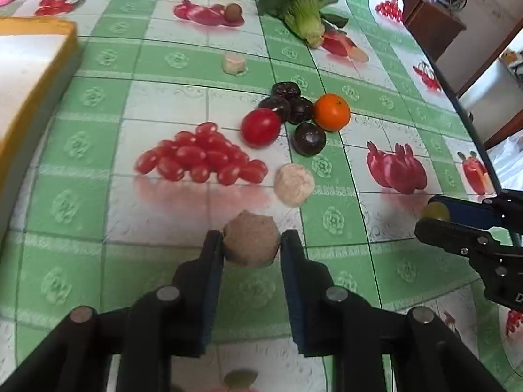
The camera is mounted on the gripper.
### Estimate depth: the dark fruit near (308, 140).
approx. 22.3 centimeters

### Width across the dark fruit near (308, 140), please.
approx. 2.7 centimeters

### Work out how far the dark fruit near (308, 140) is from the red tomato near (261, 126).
approx. 4.3 centimeters

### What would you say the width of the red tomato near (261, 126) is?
approx. 2.9 centimeters

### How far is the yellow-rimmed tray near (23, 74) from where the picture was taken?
approx. 19.2 centimeters

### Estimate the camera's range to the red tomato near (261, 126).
approx. 20.3 centimeters

